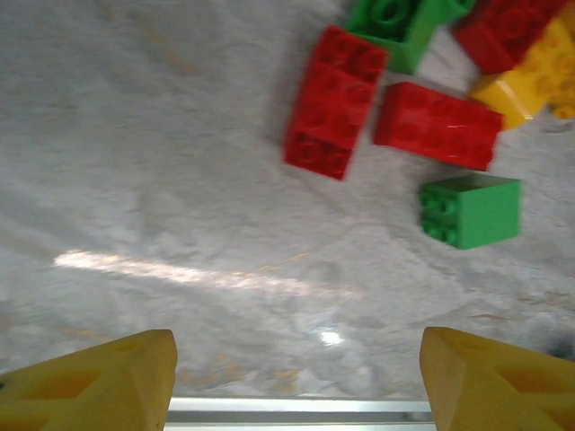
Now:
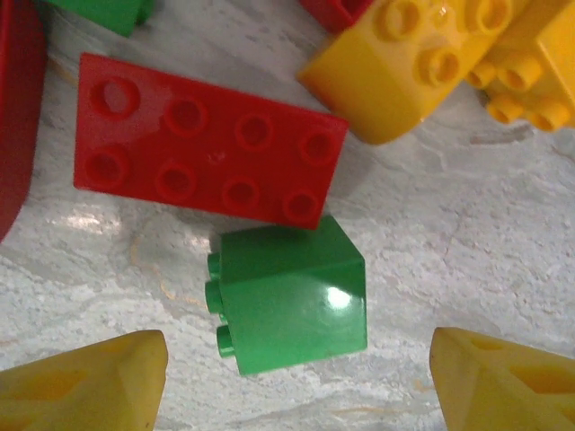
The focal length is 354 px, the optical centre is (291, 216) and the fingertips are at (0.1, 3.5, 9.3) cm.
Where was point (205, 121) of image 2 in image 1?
[450, 112]
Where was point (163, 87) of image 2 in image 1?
[431, 96]
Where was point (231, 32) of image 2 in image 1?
[439, 75]
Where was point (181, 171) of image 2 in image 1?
[438, 135]
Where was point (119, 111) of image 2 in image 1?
[413, 106]
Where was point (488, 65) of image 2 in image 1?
[560, 88]
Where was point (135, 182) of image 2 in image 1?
[414, 141]
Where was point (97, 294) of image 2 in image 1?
[356, 222]
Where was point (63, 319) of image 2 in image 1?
[335, 239]
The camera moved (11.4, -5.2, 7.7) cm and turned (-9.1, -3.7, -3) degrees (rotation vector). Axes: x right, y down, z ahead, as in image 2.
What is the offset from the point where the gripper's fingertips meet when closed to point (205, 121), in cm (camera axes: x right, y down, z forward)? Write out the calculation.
Same point in image 1: (450, 112)
Lens distortion: small
Without the rotation = (450, 112) rotated by (9.1, 3.7, 3) degrees = (497, 53)
Parallax in x = 497 - 205 = 292 px
Pixels from centre = 497 - 291 = 206 px
Depth = (focal length * move right - pixels from centre * move ahead) / parallax = (354 * 11.4 - 206 * 7.7) / 292 = (4035.6 - 1586.2) / 292 = 2449.4 / 292 = 8.4 cm
Right of the camera = (x - centre x) * depth / focal length = (205 - 291) * 8.4 / 354 = -2.0 cm
Down from the camera = (y - centre y) * depth / focal length = (121 - 216) * 8.4 / 354 = -2.3 cm
Offset = (right, down, depth) - fingertips = (-2.0, -2.3, 8.4) - (0.1, 3.5, 9.3) = (-2.1, -5.8, -0.9) cm
Between the fingers? no
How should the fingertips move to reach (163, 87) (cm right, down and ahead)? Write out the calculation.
Same point in image 1: (431, 96)
Lens distortion: small
Without the rotation = (431, 96) rotated by (9.1, 3.7, 3) degrees = (478, 33)
Parallax in x = 478 - 163 = 315 px
Pixels from centre = 478 - 291 = 187 px
Depth = (focal length * move right - pixels from centre * move ahead) / parallax = (354 * 11.4 - 187 * 7.7) / 315 = (4035.6 - 1439.9) / 315 = 2595.7 / 315 = 8.2 cm
Right of the camera = (x - centre x) * depth / focal length = (163 - 291) * 8.2 / 354 = -3.0 cm
Down from the camera = (y - centre y) * depth / focal length = (87 - 216) * 8.2 / 354 = -3.0 cm
Offset = (right, down, depth) - fingertips = (-3.0, -3.0, 8.2) - (0.1, 3.5, 9.3) = (-3.1, -6.5, -1.1) cm
Between the fingers? no
